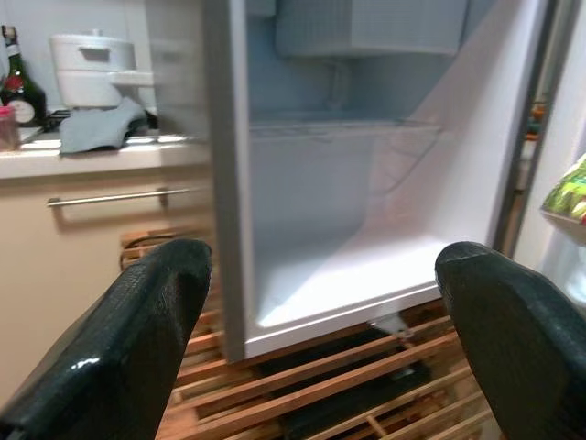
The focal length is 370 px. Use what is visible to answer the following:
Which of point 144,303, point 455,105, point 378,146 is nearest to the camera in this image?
point 144,303

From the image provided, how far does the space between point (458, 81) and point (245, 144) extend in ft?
1.16

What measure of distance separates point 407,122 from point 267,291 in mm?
350

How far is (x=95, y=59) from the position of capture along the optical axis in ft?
2.75

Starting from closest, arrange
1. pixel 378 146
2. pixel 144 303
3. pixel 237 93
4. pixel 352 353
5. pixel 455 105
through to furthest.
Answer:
pixel 144 303
pixel 237 93
pixel 352 353
pixel 455 105
pixel 378 146

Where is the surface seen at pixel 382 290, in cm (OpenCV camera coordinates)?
(11.1, 8.8, 47.0)

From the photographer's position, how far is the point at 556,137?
1.386 feet

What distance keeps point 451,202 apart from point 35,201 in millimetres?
670

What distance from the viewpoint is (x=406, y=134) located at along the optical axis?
58.8 centimetres

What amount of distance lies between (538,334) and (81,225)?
733mm

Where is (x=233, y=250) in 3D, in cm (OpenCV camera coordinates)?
(-5.5, 2.8, 34.1)

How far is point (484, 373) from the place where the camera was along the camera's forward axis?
0.08 m

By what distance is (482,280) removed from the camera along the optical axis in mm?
79

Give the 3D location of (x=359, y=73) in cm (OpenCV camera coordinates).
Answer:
(11.8, -26.6, 67.5)

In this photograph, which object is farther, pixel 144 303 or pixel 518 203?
pixel 518 203

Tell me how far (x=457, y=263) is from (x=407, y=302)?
402 millimetres

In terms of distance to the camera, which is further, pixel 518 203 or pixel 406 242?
pixel 406 242

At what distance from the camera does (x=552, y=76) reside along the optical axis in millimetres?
419

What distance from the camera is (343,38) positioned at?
43.0cm

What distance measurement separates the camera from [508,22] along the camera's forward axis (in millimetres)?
440

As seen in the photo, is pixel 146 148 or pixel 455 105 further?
pixel 146 148

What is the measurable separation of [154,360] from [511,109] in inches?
20.07

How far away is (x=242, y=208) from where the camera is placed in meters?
0.33
